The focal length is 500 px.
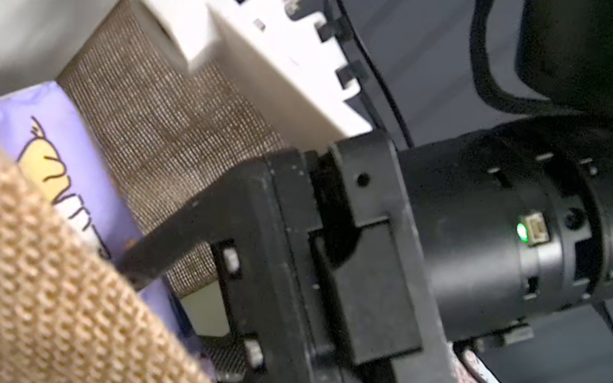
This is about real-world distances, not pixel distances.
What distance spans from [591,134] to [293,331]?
9.8cm

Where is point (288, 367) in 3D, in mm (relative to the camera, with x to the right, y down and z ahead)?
(-5, 36, 112)

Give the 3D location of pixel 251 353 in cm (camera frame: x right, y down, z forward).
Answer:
(-1.3, 3.5, 11.5)

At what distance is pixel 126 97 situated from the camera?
202 millimetres

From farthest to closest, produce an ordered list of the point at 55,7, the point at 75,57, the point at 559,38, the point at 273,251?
the point at 75,57 > the point at 55,7 > the point at 559,38 > the point at 273,251

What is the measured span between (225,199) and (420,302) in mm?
46

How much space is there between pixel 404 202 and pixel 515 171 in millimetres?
47

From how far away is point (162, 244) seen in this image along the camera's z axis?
11.3 centimetres

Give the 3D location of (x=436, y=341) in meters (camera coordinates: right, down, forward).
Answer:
(0.026, 0.030, 0.117)

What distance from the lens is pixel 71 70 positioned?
0.198 m

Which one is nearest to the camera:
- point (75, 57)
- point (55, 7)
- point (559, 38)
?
point (559, 38)

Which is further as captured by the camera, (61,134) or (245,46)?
(245,46)

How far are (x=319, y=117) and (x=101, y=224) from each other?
0.215 ft

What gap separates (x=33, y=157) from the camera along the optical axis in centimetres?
11.6

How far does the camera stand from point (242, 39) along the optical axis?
141 mm

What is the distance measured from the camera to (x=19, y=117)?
115 millimetres

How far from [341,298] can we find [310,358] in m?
0.015

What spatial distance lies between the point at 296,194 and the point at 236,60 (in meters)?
0.056

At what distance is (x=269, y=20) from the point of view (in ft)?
0.508

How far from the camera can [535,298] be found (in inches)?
5.81

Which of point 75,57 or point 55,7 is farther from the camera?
point 75,57

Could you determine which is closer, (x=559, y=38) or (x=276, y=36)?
(x=559, y=38)

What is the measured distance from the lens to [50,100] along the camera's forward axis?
12.1 cm
